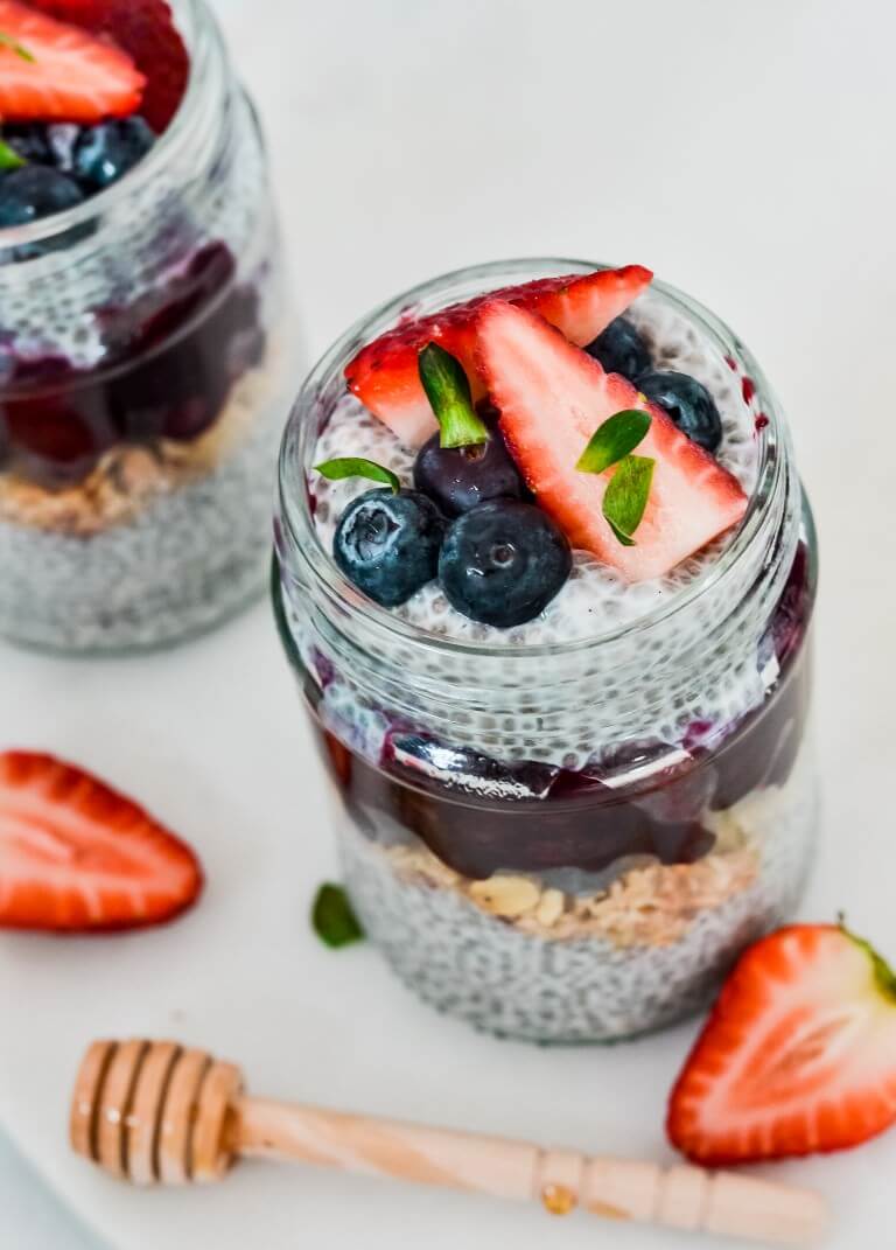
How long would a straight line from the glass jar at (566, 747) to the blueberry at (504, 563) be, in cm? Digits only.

2.8

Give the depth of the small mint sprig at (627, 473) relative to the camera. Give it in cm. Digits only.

32.0

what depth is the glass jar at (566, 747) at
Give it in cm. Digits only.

32.8

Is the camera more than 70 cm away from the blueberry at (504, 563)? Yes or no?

No

